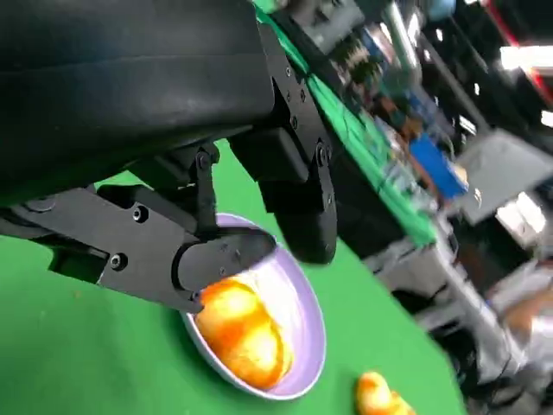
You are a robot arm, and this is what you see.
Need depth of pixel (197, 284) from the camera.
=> 0.110 metres
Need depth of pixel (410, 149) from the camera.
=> 1.144 metres
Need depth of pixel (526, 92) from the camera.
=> 4.611 metres
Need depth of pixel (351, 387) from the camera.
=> 0.406 metres
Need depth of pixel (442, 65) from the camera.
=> 4.730 metres
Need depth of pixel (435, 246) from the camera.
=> 1.120 metres
